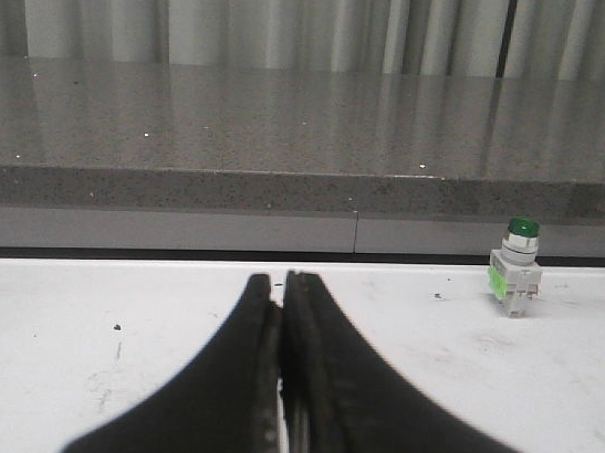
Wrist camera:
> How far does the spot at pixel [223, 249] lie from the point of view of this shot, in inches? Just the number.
21.6
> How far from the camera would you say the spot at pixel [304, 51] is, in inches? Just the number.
43.6
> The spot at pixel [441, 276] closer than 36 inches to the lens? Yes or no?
Yes.
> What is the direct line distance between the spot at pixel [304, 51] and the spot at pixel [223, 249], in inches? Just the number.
27.0
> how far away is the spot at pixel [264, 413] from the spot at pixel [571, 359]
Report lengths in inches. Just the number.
16.8
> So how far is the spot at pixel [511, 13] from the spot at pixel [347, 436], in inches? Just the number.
46.5
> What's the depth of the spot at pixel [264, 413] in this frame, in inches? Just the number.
2.8
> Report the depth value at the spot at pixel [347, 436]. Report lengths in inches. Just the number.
2.6
